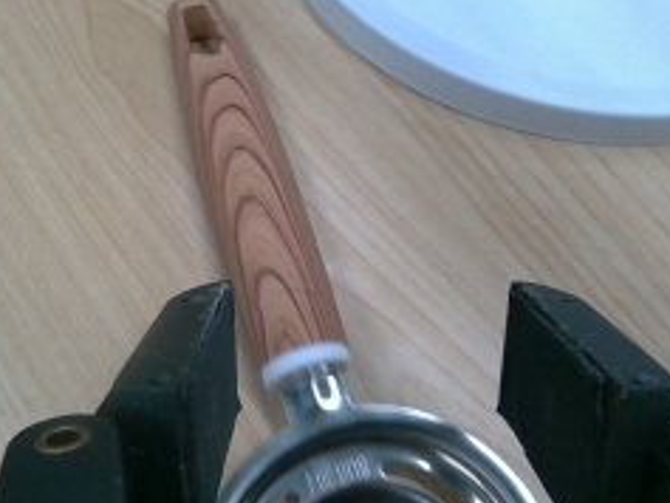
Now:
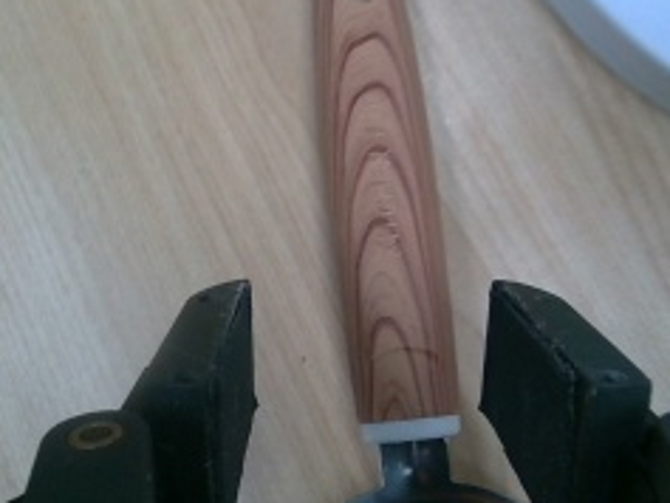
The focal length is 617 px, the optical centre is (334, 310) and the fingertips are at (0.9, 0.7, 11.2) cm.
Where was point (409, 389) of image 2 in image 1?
[296, 322]
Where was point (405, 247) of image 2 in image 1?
[275, 216]
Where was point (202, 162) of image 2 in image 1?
[92, 201]
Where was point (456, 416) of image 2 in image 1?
[343, 343]
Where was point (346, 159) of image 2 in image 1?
[215, 165]
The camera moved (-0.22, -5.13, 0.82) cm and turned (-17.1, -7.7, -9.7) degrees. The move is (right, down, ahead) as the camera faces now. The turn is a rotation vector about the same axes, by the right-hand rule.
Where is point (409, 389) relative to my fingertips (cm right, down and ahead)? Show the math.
Match in image 1: (296, 322)
Lens distortion: small
Without the rotation = (296, 322) rotated by (17.1, 7.7, 9.7) degrees = (394, 134)
Parallax in y = 134 - 389 = -255 px
Pixels from centre = 134 - 310 = -176 px
Depth = (focal length · move down - pixels from centre · move ahead) / parallax = (617 · (-5.13) - (-176) · 0.82) / (-255) = (-3165.21 - (-144.32)) / (-255) = -3020.89 / (-255) = 11.8 cm
Right of the camera = (x - centre x) · depth / focal length = (409 - 334) · 11.8 / 617 = 1.4 cm
Down from the camera = (y - centre y) · depth / focal length = (389 - 310) · 11.8 / 617 = 1.5 cm
Offset = (right, down, depth) - fingertips = (1.4, 1.5, 11.8) - (0.9, 0.7, 11.2) = (0.5, 0.8, 0.6) cm
Between the fingers? maybe
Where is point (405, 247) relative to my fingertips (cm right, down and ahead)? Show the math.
Match in image 1: (275, 216)
Lens distortion: small
Without the rotation = (275, 216) rotated by (17.1, 7.7, 9.7) degrees = (392, 11)
Parallax in y = 11 - 247 = -236 px
Pixels from centre = 11 - 310 = -299 px
Depth = (focal length · move down - pixels from centre · move ahead) / parallax = (617 · (-5.13) - (-299) · 0.82) / (-236) = (-3165.21 - (-245.18)) / (-236) = -2920.03 / (-236) = 12.4 cm
Right of the camera = (x - centre x) · depth / focal length = (405 - 334) · 12.4 / 617 = 1.4 cm
Down from the camera = (y - centre y) · depth / focal length = (247 - 310) · 12.4 / 617 = -1.3 cm
Offset = (right, down, depth) - fingertips = (1.4, -1.3, 12.4) - (0.9, 0.7, 11.2) = (0.5, -2.0, 1.2) cm
Between the fingers? no
